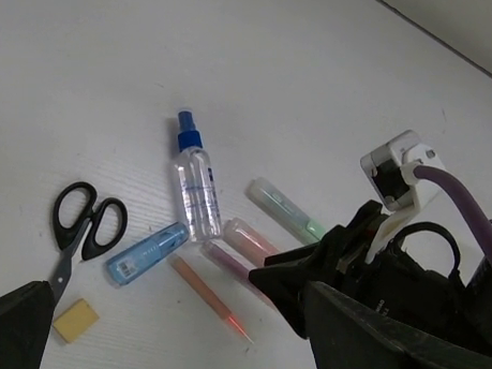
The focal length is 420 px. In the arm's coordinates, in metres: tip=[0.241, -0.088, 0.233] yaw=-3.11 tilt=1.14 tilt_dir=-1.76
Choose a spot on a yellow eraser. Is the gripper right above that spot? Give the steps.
Yellow eraser: at (79, 318)
Spot straight below the gripper: (73, 313)
Error right in the image ≈ 0.005 m
Error up in the image ≈ -0.004 m
Image right, in the arm's axes = (cos(yaw), sin(yaw)) = (cos(-3.11), sin(-3.11)) = (-1.000, -0.032)
Image up, in the arm's axes = (-sin(yaw), cos(yaw)) = (0.032, -1.000)
Move = error right × image right + error up × image up = 0.005 × (-1.000, -0.032) + (-0.004) × (0.032, -1.000) = (-0.005, 0.004) m
Goal = tip + move = (0.241, -0.088) + (-0.005, 0.004) = (0.236, -0.084) m
Length of the move = √((-0.005)² + 0.004²) = 0.006 m
Lined up (within 0.02 m)? 0.006 < 0.02, so yes
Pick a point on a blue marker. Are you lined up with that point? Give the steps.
Blue marker: at (142, 256)
Spot straight below the gripper: (73, 313)
Error right in the image ≈ 0.056 m
Error up in the image ≈ 0.049 m
Image right, in the arm's axes = (cos(yaw), sin(yaw)) = (cos(-3.11), sin(-3.11)) = (-1.000, -0.032)
Image up, in the arm's axes = (-sin(yaw), cos(yaw)) = (0.032, -1.000)
Move = error right × image right + error up × image up = 0.056 × (-1.000, -0.032) + 0.049 × (0.032, -1.000) = (-0.054, -0.051) m
Goal = tip + move = (0.241, -0.088) + (-0.054, -0.051) = (0.187, -0.139) m
Length of the move = √((-0.054)² + (-0.051)²) = 0.074 m
Lined up (within 0.02 m)? 0.074 ≥ 0.02, so no
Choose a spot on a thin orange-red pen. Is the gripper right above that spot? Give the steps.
Thin orange-red pen: at (180, 265)
Spot straight below the gripper: (73, 313)
Error right in the image ≈ 0.096 m
Error up in the image ≈ 0.045 m
Image right, in the arm's axes = (cos(yaw), sin(yaw)) = (cos(-3.11), sin(-3.11)) = (-1.000, -0.032)
Image up, in the arm's axes = (-sin(yaw), cos(yaw)) = (0.032, -1.000)
Move = error right × image right + error up × image up = 0.096 × (-1.000, -0.032) + 0.045 × (0.032, -1.000) = (-0.095, -0.048) m
Goal = tip + move = (0.241, -0.088) + (-0.095, -0.048) = (0.146, -0.136) m
Length of the move = √((-0.095)² + (-0.048)²) = 0.106 m
Lined up (within 0.02 m)? 0.106 ≥ 0.02, so no
